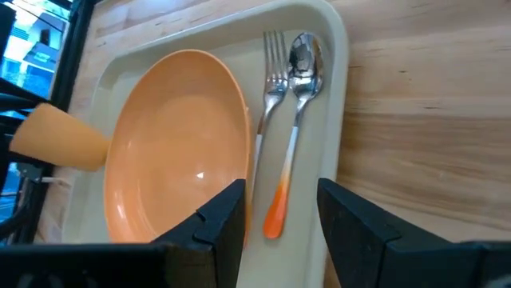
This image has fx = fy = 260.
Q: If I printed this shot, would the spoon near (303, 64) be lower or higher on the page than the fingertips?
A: The spoon near (303, 64) is higher in the shot.
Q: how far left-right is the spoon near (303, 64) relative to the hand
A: For the spoon near (303, 64): 1.1 inches right.
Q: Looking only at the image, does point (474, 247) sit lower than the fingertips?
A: Yes.
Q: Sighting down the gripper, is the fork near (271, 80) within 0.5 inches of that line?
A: No.
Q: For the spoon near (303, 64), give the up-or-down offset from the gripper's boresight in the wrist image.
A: Move 1.6 inches up.
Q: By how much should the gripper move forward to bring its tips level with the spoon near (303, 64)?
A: 5.9 inches forward.
